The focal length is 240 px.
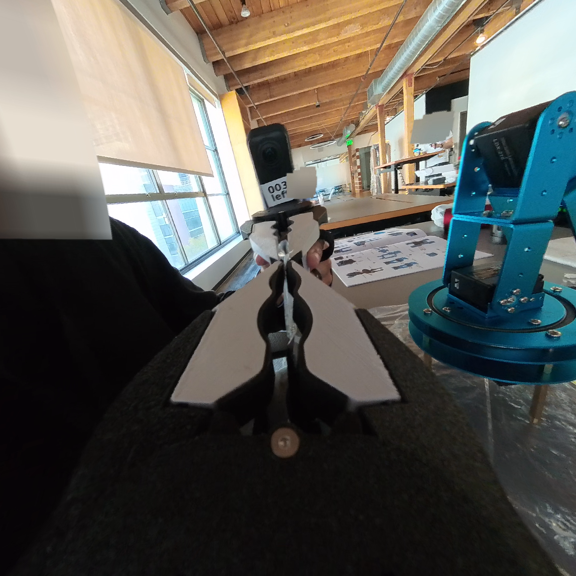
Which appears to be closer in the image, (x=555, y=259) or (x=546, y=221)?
(x=546, y=221)

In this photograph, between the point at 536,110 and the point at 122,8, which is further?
the point at 122,8

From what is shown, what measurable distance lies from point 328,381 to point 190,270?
10.321 feet

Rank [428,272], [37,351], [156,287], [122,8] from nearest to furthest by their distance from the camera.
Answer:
[37,351] < [156,287] < [428,272] < [122,8]

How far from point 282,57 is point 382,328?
5.782m

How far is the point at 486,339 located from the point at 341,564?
174 millimetres

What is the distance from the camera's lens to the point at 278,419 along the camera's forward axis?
0.225 m

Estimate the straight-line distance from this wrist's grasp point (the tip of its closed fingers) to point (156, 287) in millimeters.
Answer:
295

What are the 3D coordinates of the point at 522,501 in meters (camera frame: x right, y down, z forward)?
(0.134, 0.123, 0.139)

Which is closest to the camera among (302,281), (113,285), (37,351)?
(302,281)

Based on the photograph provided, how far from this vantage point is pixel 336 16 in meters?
3.576

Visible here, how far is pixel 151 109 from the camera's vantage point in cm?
233.6

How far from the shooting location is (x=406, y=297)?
38.4 cm

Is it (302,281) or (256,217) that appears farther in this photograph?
(256,217)

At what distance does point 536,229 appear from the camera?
14.8cm

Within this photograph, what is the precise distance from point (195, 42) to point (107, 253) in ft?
16.582

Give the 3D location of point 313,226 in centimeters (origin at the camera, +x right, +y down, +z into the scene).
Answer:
(2.2, -5.2, 20.6)

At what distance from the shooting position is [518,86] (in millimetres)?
4395

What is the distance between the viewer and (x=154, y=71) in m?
2.505

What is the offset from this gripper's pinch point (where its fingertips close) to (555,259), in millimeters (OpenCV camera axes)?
(431, -31, 237)

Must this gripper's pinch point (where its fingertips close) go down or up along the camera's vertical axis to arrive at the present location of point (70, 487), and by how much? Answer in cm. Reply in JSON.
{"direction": "down", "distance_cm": 5.5}

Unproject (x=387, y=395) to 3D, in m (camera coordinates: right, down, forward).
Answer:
(0.027, 0.029, 0.065)

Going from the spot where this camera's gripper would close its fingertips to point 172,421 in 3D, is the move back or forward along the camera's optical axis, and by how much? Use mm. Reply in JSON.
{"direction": "back", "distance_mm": 93}

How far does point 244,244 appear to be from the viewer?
4.702m

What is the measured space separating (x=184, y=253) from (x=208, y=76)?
3288mm

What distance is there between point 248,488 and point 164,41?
157.33 inches

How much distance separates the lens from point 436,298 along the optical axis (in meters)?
0.217
